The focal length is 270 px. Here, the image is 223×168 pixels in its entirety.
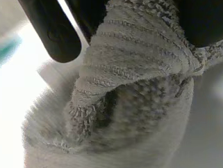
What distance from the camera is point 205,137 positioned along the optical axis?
158mm

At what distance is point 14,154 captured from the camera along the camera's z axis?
276 mm

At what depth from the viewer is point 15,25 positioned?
688 millimetres

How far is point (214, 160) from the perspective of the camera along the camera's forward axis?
148 mm

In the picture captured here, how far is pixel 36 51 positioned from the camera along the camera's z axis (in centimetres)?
44.8

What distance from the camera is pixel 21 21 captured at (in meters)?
0.688

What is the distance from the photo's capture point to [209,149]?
0.153 meters

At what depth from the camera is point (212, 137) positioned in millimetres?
157

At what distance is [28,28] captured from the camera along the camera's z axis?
593 mm
